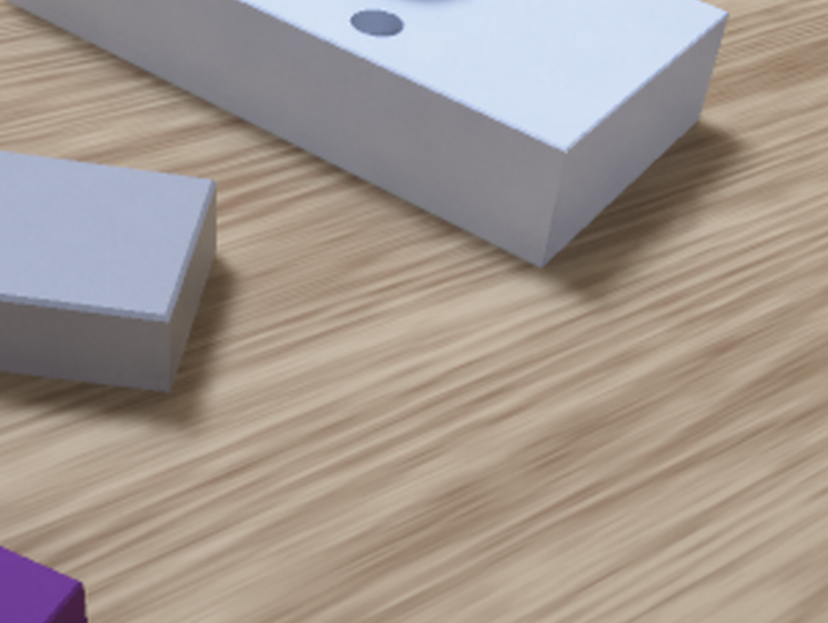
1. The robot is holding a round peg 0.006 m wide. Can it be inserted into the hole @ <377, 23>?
Yes.
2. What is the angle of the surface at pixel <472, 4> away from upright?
90°.
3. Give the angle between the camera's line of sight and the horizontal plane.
41°.
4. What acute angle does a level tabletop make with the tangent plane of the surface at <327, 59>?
89°.
